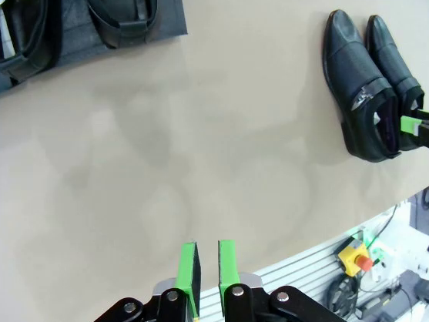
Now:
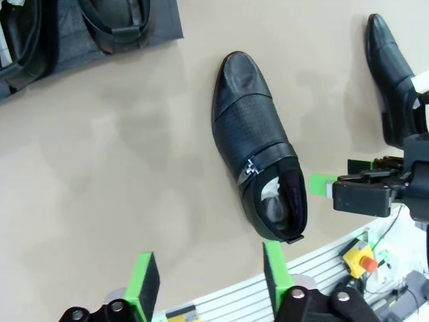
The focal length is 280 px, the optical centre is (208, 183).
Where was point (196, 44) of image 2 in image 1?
[198, 40]
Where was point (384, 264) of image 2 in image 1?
[379, 263]
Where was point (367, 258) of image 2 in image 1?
[362, 256]
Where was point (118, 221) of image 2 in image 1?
[117, 216]
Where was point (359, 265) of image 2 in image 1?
[354, 263]
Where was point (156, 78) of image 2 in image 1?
[158, 73]
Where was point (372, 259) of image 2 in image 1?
[367, 257]
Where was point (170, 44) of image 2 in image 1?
[173, 40]
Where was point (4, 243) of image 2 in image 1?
[1, 238]
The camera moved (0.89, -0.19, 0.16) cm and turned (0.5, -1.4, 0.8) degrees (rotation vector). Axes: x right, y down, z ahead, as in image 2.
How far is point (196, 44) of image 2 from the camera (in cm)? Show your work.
Same point in image 1: (198, 40)
Lens distortion: too large to triangulate
Depth by eye ≈ 36.6 cm
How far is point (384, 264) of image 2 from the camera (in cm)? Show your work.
Same point in image 1: (379, 263)
Lens distortion: too large to triangulate
Depth by eye ≈ 71.7 cm
